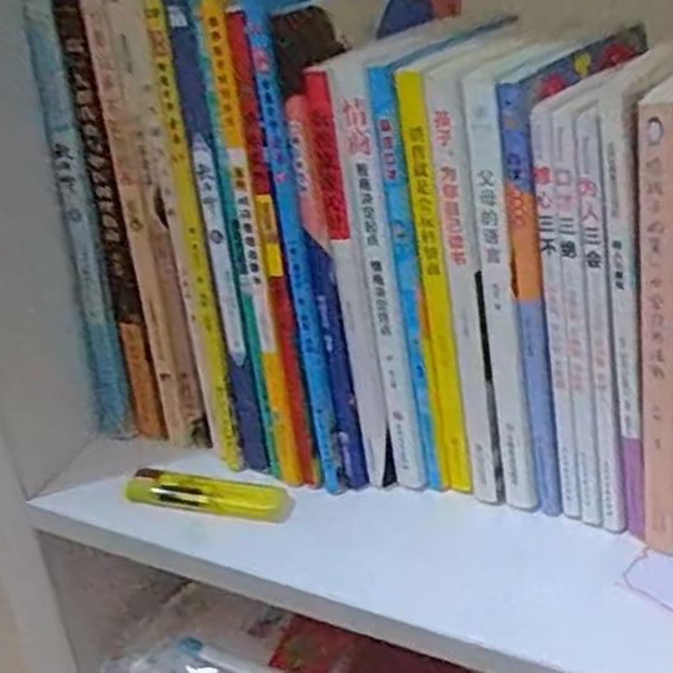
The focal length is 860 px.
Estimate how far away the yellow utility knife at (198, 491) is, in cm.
42.8
